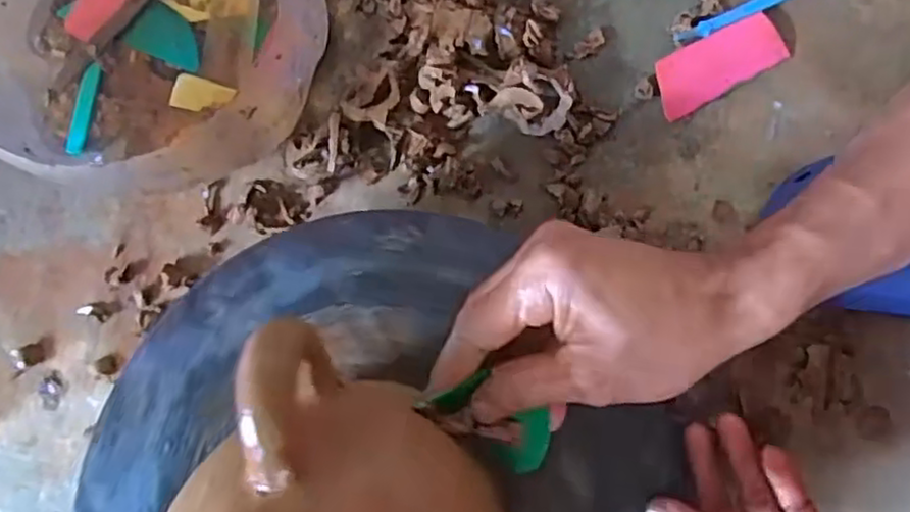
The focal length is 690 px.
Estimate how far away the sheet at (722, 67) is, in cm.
54.3
